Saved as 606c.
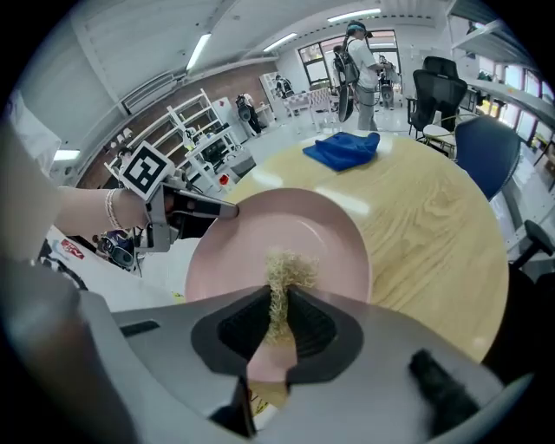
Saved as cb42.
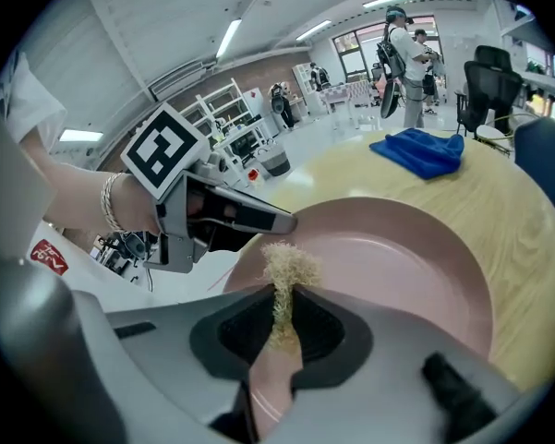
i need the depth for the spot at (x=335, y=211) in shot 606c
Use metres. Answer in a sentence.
The depth of the spot at (x=335, y=211) in shot 606c is 0.163m.
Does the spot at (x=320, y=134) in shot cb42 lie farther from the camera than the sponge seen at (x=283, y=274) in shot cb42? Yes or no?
yes
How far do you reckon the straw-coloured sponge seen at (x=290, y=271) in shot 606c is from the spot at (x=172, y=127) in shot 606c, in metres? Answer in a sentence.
The direct distance between the straw-coloured sponge seen at (x=290, y=271) in shot 606c and the spot at (x=172, y=127) in shot 606c works out to 4.445m.
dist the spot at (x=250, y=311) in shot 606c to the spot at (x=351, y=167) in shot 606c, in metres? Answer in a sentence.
The distance separating the spot at (x=250, y=311) in shot 606c and the spot at (x=351, y=167) in shot 606c is roughly 0.283m.
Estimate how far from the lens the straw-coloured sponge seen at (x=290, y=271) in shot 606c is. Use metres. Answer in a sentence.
The depth of the straw-coloured sponge seen at (x=290, y=271) in shot 606c is 0.108m.
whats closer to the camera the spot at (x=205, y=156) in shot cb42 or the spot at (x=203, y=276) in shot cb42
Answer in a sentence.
Out of the spot at (x=205, y=156) in shot cb42 and the spot at (x=203, y=276) in shot cb42, closest to the camera is the spot at (x=205, y=156) in shot cb42.
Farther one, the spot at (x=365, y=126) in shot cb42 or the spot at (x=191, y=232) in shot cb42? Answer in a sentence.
Between the spot at (x=365, y=126) in shot cb42 and the spot at (x=191, y=232) in shot cb42, the greater distance from the camera belongs to the spot at (x=365, y=126) in shot cb42.
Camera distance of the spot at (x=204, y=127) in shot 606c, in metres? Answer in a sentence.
The spot at (x=204, y=127) in shot 606c sits 2.894m from the camera.
